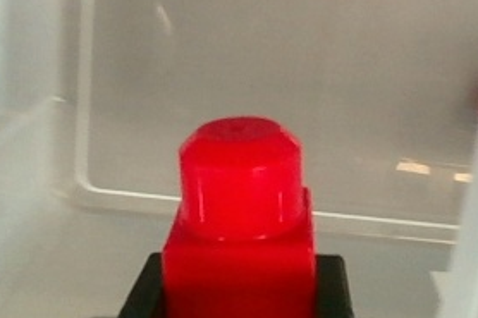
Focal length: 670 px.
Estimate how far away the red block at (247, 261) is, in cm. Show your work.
Actual span ~ 3.1 cm
Edge pixels: (164, 261), (313, 261)
Apparent span = 313 - 164 = 149 px
Depth = focal length * actual span / apparent span = 670 * 3.1 / 149 = 13.9 cm
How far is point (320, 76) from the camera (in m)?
0.391
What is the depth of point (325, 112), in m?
0.398
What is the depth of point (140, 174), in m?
0.409
